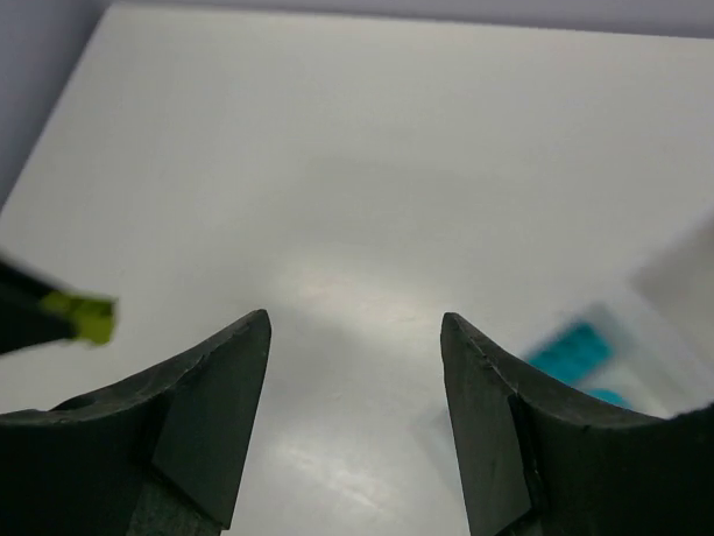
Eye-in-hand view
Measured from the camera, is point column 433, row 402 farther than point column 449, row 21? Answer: nope
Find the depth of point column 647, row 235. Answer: Roughly 36.7 centimetres.
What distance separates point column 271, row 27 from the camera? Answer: The depth is 58.9 centimetres.
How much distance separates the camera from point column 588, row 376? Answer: The camera is 35.2 centimetres from point column 588, row 376.
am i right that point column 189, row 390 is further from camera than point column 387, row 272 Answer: nope
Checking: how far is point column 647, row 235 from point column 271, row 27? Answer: Straight line: 50.2 centimetres.
